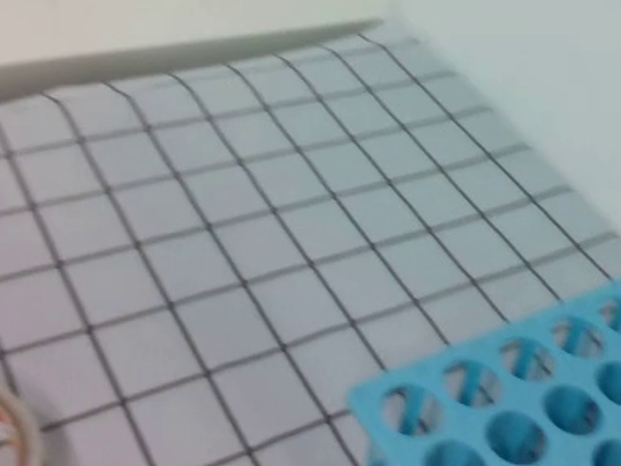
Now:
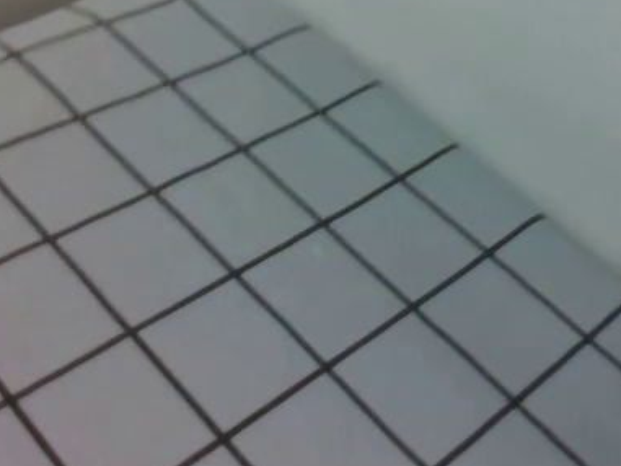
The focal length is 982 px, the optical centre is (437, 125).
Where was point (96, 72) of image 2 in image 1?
[331, 78]
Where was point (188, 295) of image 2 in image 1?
[365, 187]
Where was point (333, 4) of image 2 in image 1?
[470, 59]
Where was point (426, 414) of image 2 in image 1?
[481, 262]
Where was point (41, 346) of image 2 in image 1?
[291, 193]
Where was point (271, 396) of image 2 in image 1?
[401, 237]
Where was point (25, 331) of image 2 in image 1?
[284, 185]
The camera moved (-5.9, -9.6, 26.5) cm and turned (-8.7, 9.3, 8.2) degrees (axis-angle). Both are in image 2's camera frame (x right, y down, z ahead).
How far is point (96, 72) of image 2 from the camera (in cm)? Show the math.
Match in image 1: (331, 78)
Lens distortion: small
With the camera's turn undone = (331, 78) rotated by (8.7, -9.3, -8.2) degrees = (145, -49)
Parallax in y = -49 - 72 = -121 px
Pixels from centre = -49 - 125 = -174 px
Depth = (focal length * move down - pixels from centre * move ahead) / parallax = (982 * (-9.6) - (-174) * 26.5) / (-121) = (-9427.2 - (-4611)) / (-121) = -4816.2 / (-121) = 39.8 cm
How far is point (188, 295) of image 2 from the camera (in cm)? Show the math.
Match in image 1: (365, 187)
Lens distortion: small
With the camera's turn undone = (365, 187) rotated by (8.7, -9.3, -8.2) degrees = (201, 59)
Parallax in y = 59 - 295 = -236 px
Pixels from centre = 59 - 125 = -66 px
Depth = (focal length * move down - pixels from centre * move ahead) / parallax = (982 * (-9.6) - (-66) * 26.5) / (-236) = (-9427.2 - (-1749)) / (-236) = -7678.2 / (-236) = 32.5 cm
